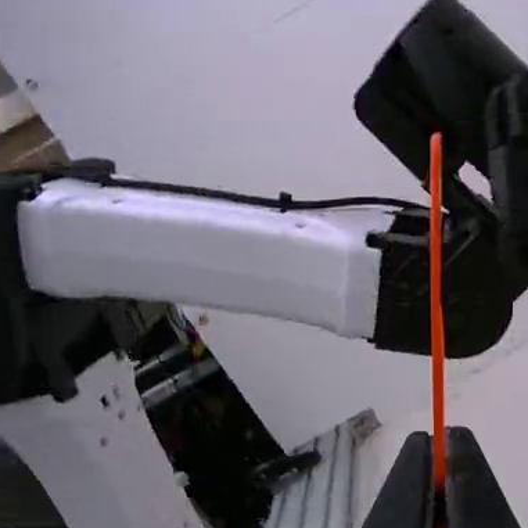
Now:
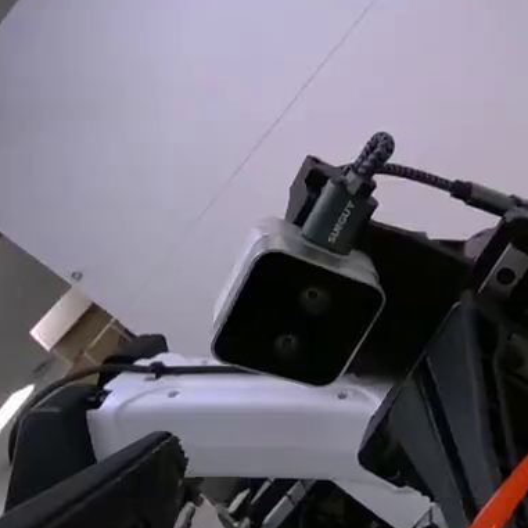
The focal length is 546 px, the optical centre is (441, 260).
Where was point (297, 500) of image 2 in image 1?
[181, 387]
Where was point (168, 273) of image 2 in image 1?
[133, 119]
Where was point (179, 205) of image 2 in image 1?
[168, 53]
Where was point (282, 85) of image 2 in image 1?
out of view
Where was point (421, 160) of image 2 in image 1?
hidden
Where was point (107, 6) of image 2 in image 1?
out of view
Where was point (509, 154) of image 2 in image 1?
hidden
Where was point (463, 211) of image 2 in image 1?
hidden
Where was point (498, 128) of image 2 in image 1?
hidden
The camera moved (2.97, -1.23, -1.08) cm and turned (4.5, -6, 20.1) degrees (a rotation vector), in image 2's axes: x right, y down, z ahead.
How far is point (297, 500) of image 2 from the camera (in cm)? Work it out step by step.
In image 1: (181, 387)
Lens distortion: small
With the camera's turn undone = (181, 387) rotated by (-4.5, 6, -20.1) degrees = (306, 498)
Parallax in x = 306 - 297 = 9 px, too small to triangulate
Estimated depth ~ 164.2 cm
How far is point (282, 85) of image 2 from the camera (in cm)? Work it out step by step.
In image 1: out of view, so can't triangulate
Estimated depth ~ 79.3 cm
